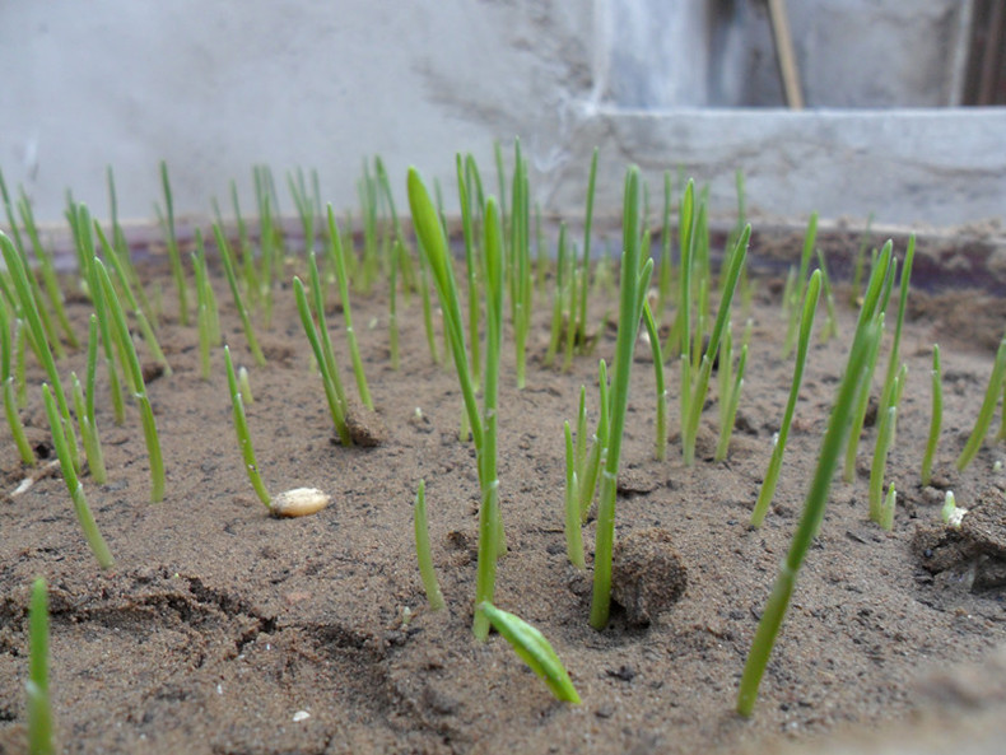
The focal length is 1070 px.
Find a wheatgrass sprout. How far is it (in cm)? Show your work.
Pixel: (465, 378)
Opposite edges: (411, 168), (484, 638)
Size in the image = √((484 - 411)² + (638 - 168)²) = 476 px
Physical size ≈ 5.8 cm
Depth = focal length · physical size / size in the image = 1070 · 5.8 / 476 = 13.0 cm
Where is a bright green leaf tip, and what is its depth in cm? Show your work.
Pixel: (532, 651)
Opposite edges: (488, 602), (580, 702)
Size in the image = √((580 - 488)² + (702 - 602)²) = 136 px
Physical size ≈ 1.6 cm
Depth = focal length · physical size / size in the image = 1070 · 1.6 / 136 = 12.6 cm
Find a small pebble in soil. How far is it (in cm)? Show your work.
Pixel: (647, 574)
Opposite edges: (642, 625), (652, 527)
Size in the image = √((652 - 642)² + (625 - 527)²) = 99 px
Physical size ≈ 1.4 cm
Depth = focal length · physical size / size in the image = 1070 · 1.4 / 99 = 15.1 cm
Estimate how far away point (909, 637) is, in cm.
14.5
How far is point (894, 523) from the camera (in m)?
0.177
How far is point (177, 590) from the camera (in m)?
0.160
